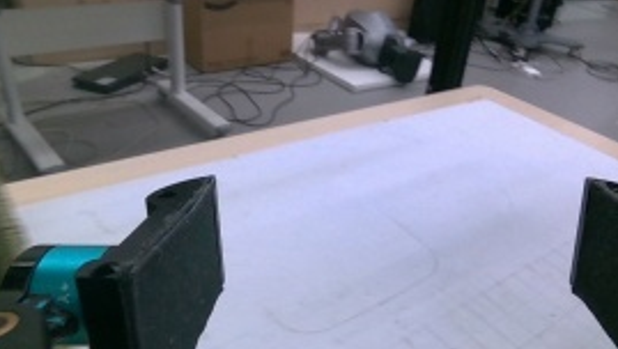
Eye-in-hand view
sensor-to-spot at pixel (263,10) distance ... 2.497m
the white gridded mat at pixel (380,253) range from camera ... 0.390m
depth to the spot at pixel (348,327) ... 0.322m
